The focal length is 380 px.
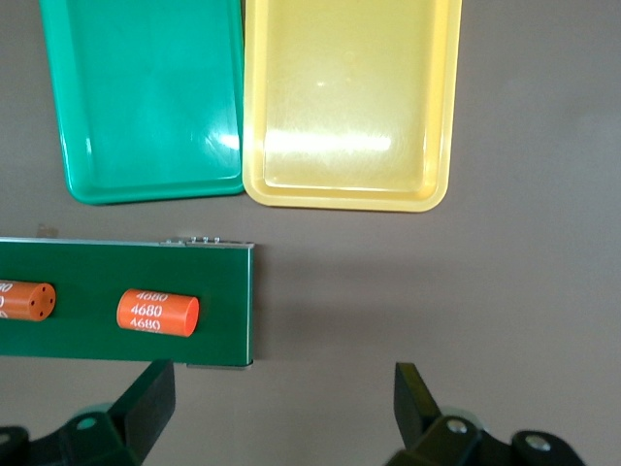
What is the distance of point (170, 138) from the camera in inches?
20.09

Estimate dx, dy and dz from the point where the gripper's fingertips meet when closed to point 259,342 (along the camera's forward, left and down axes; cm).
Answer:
(37.8, 6.6, 9.5)

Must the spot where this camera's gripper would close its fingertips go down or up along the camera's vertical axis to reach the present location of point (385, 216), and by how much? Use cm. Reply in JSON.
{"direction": "up", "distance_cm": 8.5}

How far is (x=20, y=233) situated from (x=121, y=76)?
268mm

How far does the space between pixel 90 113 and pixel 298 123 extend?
28.5 centimetres

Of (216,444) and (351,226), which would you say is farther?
(216,444)

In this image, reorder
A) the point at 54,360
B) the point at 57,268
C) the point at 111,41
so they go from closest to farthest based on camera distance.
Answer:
1. the point at 57,268
2. the point at 111,41
3. the point at 54,360

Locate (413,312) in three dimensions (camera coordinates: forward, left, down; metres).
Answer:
(0.530, -0.142, 0.109)

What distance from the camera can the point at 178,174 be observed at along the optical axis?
1.690 ft

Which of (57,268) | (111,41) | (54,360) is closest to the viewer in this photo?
(57,268)

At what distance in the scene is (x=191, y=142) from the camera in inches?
20.07

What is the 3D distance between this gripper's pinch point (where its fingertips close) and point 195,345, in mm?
346

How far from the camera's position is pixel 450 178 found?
0.51 meters

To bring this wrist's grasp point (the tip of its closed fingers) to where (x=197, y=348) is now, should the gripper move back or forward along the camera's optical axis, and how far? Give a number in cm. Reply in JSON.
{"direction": "forward", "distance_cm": 30.8}

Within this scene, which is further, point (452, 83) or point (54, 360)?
point (54, 360)

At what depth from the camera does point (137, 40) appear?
496mm

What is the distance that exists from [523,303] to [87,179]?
24.89 inches

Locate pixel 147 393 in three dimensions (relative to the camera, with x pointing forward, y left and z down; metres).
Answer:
(0.125, 0.056, 0.053)

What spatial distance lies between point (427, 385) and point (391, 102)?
402 millimetres

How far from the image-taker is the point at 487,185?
507mm

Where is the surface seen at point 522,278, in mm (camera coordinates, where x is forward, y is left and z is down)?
(521, -293, 61)

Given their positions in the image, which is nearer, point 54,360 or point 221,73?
point 221,73

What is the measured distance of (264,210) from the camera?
20.44 inches

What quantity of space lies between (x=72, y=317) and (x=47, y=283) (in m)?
0.05

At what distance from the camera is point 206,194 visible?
0.50 metres

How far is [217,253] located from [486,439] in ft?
1.29

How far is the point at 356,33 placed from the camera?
487mm
